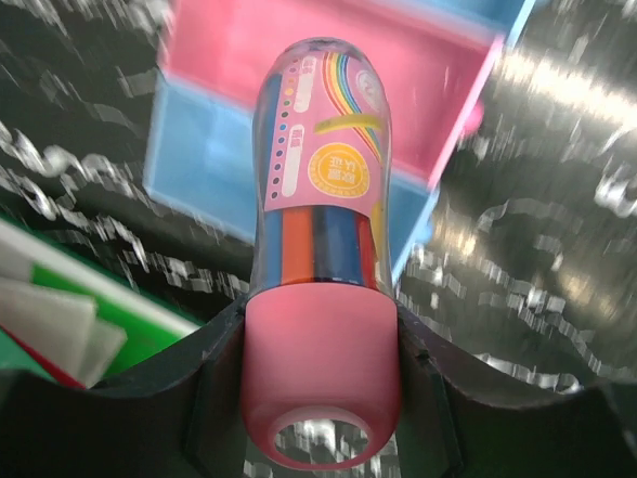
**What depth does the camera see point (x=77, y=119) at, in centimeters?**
35.3 cm.

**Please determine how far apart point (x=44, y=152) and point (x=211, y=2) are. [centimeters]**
21.9 cm.

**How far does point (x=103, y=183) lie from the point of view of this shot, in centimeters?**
36.7 cm.

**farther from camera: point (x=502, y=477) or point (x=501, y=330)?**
Point (x=501, y=330).

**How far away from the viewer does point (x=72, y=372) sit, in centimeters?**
40.5 cm.

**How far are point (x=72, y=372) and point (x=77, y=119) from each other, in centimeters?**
23.5 cm.

